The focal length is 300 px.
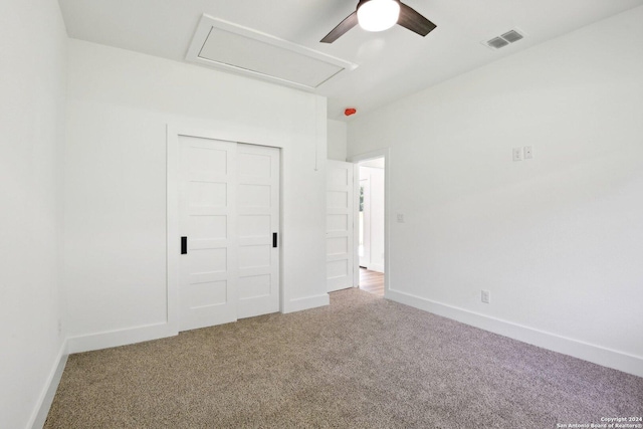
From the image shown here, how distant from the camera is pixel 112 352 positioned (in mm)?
2695

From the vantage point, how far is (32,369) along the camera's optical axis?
165 centimetres

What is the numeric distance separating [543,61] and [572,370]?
106 inches

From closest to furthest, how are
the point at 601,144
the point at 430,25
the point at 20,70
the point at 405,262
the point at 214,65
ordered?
the point at 20,70 → the point at 430,25 → the point at 601,144 → the point at 214,65 → the point at 405,262

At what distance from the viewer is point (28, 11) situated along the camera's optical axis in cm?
161

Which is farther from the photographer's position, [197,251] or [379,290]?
[379,290]

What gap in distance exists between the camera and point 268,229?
12.3 ft

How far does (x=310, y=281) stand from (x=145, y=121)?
2608 millimetres

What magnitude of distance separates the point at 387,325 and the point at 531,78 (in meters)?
2.87

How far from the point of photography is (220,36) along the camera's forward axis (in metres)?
2.66

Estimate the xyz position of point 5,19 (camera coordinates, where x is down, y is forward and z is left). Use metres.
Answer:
(-0.84, 1.29, 1.36)

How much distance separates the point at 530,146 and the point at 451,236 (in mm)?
1246

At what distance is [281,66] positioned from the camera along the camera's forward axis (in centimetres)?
320

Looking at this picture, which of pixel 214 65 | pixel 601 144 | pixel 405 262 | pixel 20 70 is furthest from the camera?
pixel 405 262

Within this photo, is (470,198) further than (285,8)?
Yes

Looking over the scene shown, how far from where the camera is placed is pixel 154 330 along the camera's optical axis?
9.77 feet

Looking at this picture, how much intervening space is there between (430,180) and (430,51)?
4.90 feet

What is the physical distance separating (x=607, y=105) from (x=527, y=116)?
565 mm

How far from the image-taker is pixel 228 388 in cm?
214

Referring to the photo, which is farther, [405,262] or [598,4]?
[405,262]

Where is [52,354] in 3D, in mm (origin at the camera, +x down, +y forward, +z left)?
(976, 2104, 1879)

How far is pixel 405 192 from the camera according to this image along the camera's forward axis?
4137 millimetres

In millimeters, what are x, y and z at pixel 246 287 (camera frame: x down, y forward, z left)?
(876, 3594, 894)
